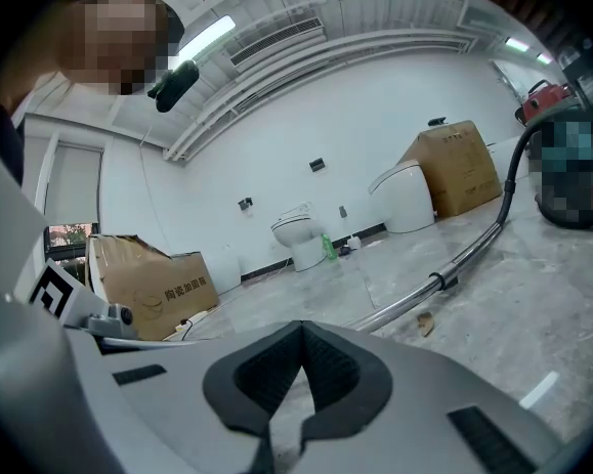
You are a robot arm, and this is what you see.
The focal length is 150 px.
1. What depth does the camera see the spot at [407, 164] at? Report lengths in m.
The estimated depth of the spot at [407, 164] from the camera is 0.88 meters.
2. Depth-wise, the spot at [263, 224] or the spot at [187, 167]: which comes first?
Looking at the spot at [263, 224] and the spot at [187, 167], the camera sits closer to the spot at [263, 224].
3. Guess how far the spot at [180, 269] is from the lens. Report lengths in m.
From the viewpoint of this photo, the spot at [180, 269] is 0.94 meters away.
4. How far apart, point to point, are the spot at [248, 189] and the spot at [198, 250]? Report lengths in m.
The straight-line distance between the spot at [248, 189] and the spot at [198, 250] is 1.29 meters.
